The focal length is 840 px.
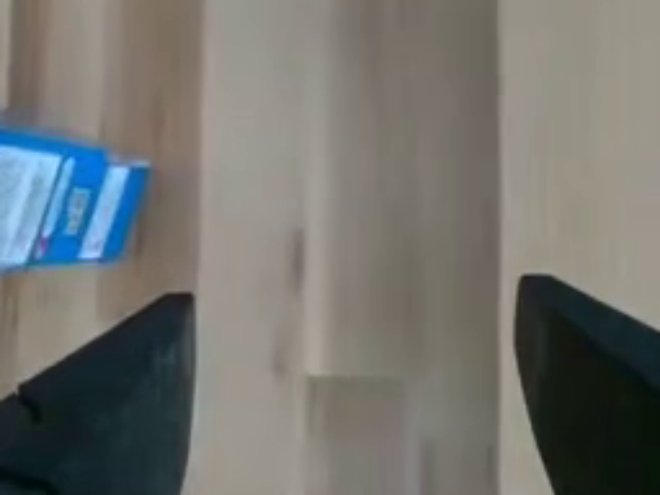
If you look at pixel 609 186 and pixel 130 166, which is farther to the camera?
pixel 130 166

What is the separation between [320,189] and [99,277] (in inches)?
3.91

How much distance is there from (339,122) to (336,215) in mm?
36

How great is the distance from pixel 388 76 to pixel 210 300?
0.112 meters

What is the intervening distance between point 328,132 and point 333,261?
0.163 feet

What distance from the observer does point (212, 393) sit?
334mm

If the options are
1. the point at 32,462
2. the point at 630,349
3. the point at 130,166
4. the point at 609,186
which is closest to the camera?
the point at 32,462

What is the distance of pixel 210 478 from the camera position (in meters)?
0.335

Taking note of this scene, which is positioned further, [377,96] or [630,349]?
[377,96]

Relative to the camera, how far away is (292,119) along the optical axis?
32.6 centimetres

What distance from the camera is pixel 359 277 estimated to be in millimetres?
323

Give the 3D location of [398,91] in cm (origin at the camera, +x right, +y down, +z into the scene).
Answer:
(2.6, -6.0, 31.8)

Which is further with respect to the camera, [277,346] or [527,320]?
[277,346]

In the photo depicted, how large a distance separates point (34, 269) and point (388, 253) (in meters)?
0.148

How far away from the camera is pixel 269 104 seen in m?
0.327

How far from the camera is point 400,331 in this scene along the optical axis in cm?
32.0

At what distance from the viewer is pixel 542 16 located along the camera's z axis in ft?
0.859

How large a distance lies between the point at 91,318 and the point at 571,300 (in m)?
0.275

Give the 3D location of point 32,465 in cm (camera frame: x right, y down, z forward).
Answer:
(-2.2, 1.6, 6.0)

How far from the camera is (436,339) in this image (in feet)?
1.043

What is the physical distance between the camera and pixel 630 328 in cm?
9.1

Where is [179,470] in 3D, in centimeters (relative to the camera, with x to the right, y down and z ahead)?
(-1.7, 2.5, 9.6)

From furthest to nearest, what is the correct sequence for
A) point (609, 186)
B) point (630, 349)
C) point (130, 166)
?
point (130, 166)
point (609, 186)
point (630, 349)
